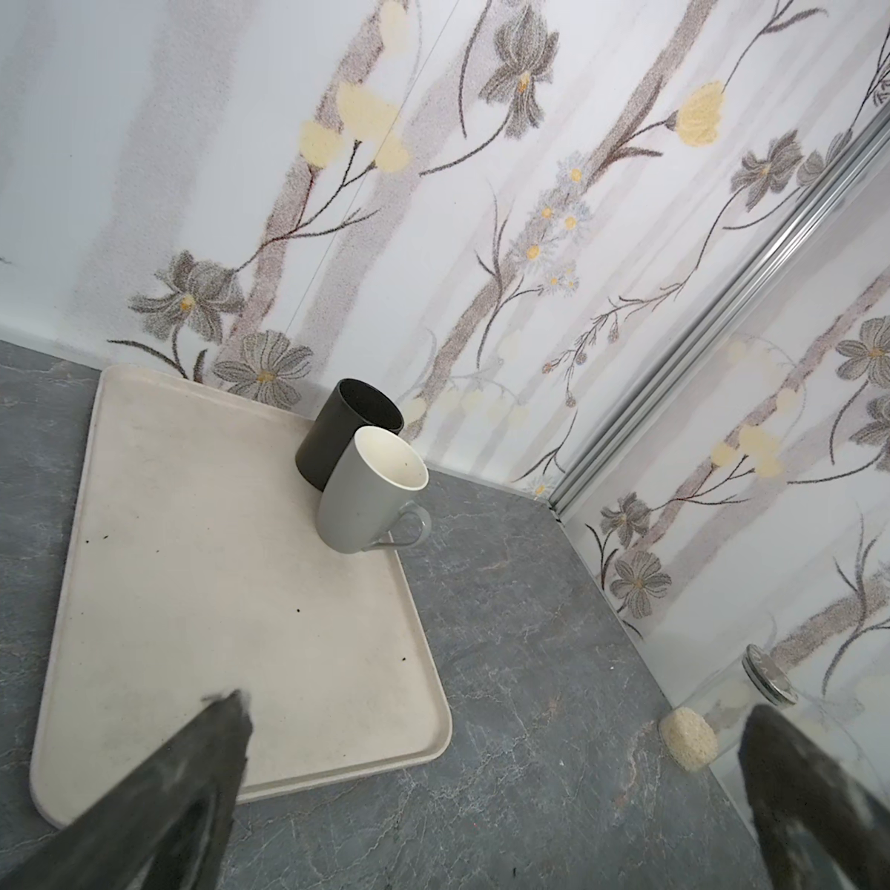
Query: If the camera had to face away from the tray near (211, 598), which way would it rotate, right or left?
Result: right
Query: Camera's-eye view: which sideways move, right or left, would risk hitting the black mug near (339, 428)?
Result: left
